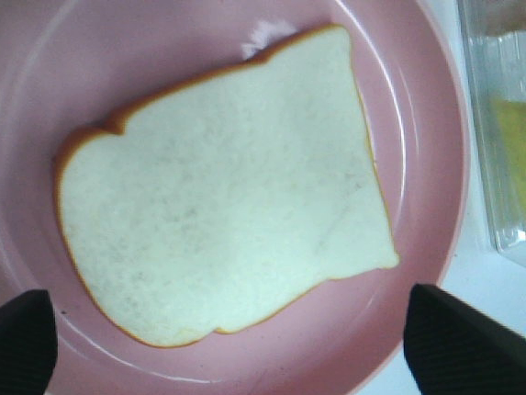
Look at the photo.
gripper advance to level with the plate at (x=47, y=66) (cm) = 7
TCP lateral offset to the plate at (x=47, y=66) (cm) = left: 6
